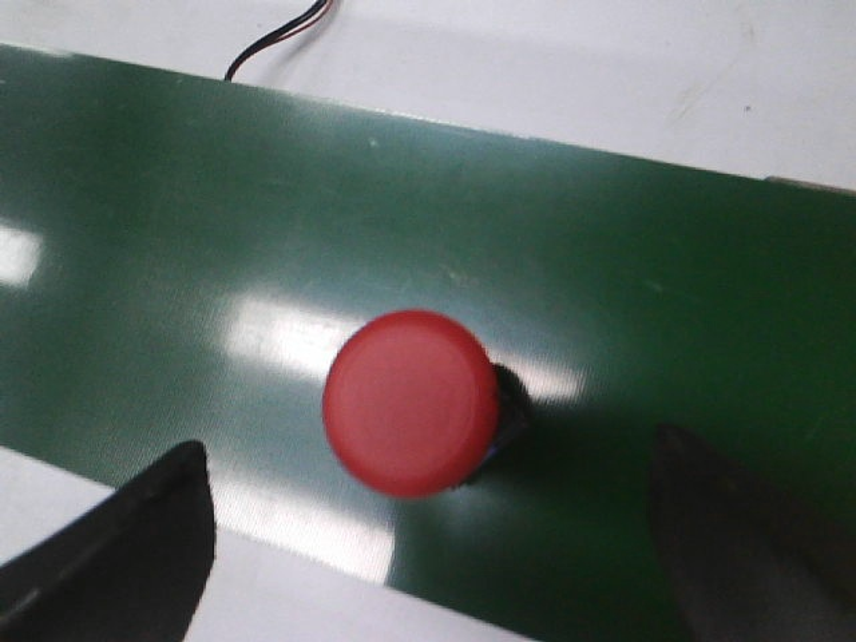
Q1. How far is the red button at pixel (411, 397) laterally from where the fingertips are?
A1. Left by 0.2 in.

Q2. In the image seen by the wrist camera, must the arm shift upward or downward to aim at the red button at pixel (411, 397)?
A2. Up.

